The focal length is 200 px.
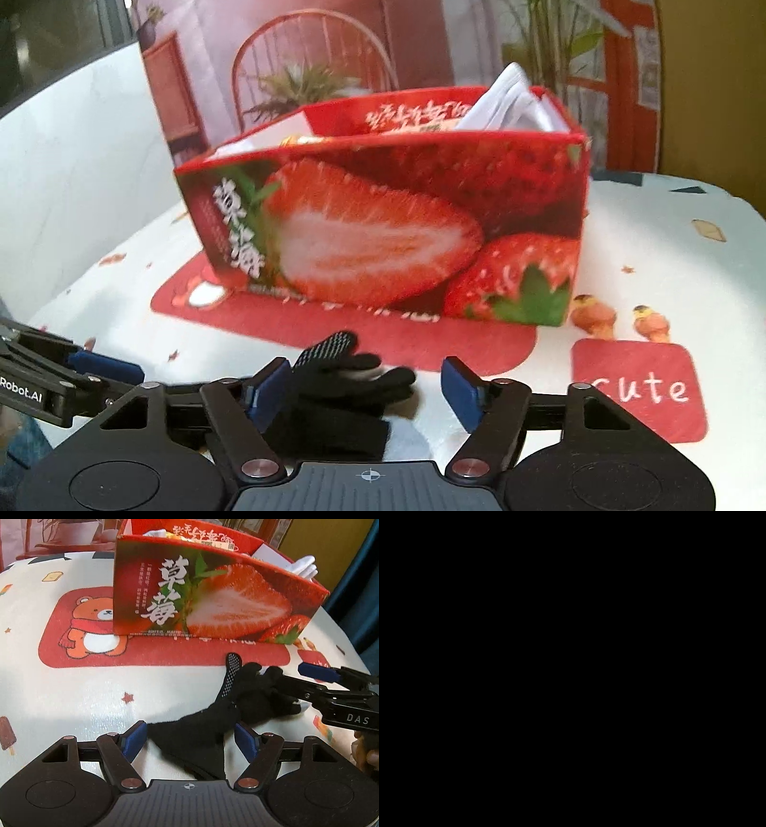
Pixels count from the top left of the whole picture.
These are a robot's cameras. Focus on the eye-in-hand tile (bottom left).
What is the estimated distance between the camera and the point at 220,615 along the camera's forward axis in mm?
238

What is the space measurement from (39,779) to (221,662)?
0.745ft

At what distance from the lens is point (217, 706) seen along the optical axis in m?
0.184

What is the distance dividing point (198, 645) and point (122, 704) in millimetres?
126

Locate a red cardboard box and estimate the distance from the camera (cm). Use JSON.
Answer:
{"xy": [215, 604], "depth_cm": 22.2}

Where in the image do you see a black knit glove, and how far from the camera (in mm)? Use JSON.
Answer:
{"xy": [220, 710], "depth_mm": 178}

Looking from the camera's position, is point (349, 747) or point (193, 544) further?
point (349, 747)

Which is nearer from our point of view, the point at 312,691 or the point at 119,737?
the point at 119,737

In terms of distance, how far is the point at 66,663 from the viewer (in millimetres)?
187

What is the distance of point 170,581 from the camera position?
0.611ft

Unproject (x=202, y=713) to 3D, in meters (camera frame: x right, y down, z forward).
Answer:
(0.012, 0.037, 0.178)

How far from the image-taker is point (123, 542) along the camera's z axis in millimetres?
141

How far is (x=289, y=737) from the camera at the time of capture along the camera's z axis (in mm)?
203

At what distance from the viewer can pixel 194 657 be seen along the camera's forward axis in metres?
0.240

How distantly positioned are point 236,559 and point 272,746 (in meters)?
0.177

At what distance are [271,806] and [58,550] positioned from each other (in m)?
0.748

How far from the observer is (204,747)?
160mm

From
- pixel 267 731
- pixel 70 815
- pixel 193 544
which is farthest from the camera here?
pixel 267 731

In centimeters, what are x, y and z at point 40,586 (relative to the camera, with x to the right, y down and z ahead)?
(-27.3, -16.0, 26.1)

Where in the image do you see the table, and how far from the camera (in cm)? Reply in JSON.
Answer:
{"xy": [61, 689], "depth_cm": 16.8}
